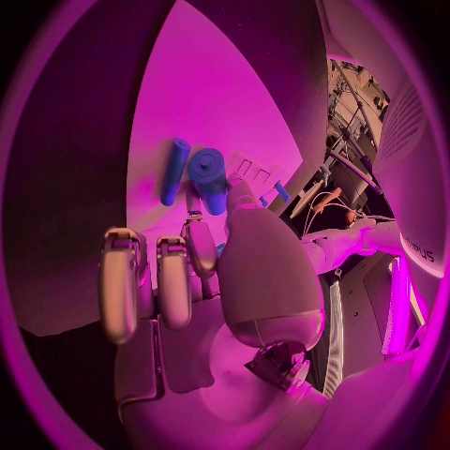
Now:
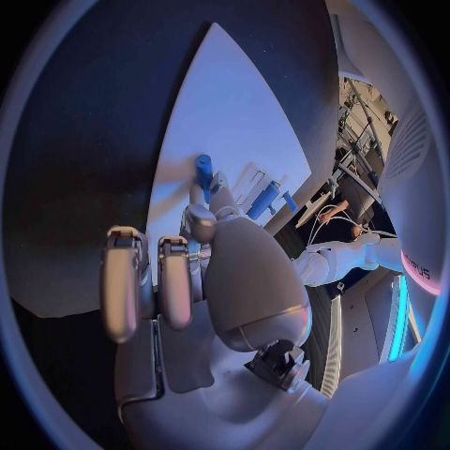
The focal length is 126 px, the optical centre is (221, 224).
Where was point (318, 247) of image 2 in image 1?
[313, 237]
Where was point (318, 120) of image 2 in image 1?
[307, 104]
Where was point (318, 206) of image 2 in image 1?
[311, 195]
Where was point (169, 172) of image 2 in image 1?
[145, 170]
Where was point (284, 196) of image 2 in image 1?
[276, 186]
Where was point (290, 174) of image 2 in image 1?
[280, 163]
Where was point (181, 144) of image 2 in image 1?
[155, 138]
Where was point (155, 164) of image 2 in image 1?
[130, 162]
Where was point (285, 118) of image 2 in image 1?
[271, 102]
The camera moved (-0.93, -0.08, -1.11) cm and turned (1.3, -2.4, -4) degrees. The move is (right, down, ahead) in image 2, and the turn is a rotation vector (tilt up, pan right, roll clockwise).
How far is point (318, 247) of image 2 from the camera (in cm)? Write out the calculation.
Same point in image 1: (313, 237)
Lens distortion: too large to triangulate
Depth by eye ≈ 35.6 cm
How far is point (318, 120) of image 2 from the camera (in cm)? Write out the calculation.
Same point in image 1: (307, 104)
Lens distortion: too large to triangulate
Depth by eye ≈ 15.2 cm
